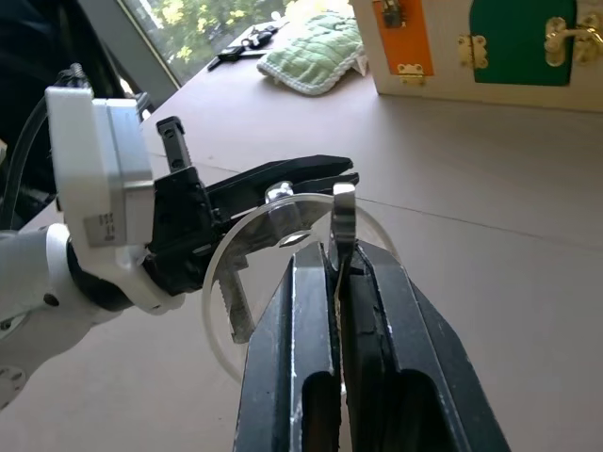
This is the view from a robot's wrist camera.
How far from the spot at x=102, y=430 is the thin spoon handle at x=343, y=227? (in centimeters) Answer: 28.9 centimeters
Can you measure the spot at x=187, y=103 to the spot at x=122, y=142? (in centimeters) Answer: 54.2 centimeters
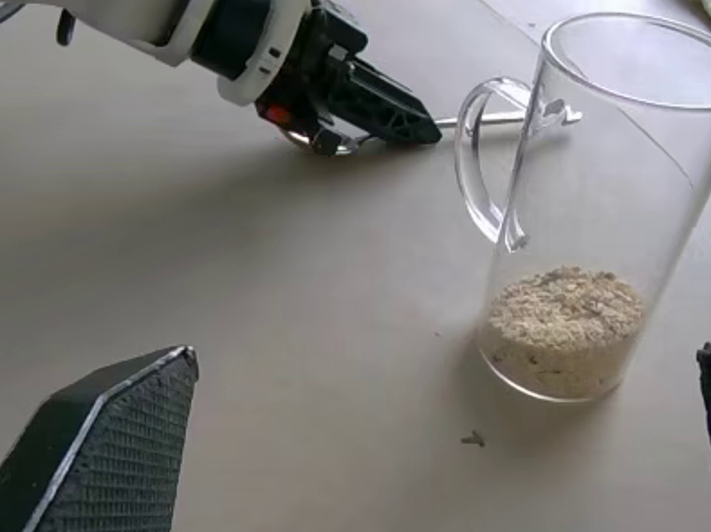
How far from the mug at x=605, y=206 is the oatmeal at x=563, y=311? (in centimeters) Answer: 4.7 centimeters
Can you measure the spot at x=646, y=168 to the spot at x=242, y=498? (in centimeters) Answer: 16.4 centimeters
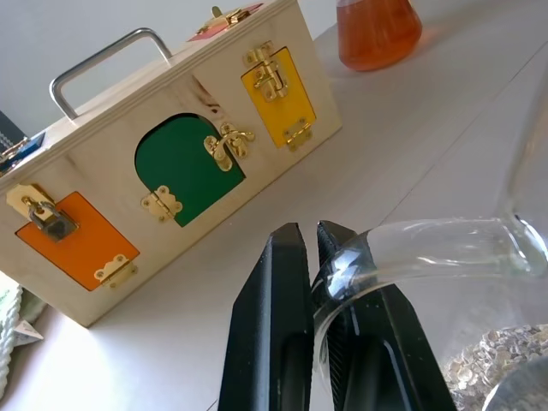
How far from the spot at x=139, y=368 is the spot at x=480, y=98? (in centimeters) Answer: 32.4 centimeters
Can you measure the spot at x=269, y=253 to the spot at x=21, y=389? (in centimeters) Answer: 28.2 centimeters
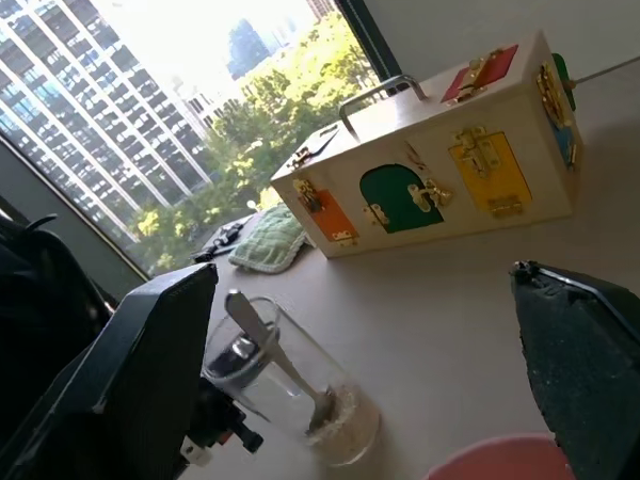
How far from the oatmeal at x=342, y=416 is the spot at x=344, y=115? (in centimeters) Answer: 30.4 centimeters
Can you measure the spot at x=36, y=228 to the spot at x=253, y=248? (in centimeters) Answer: 51.3 centimeters
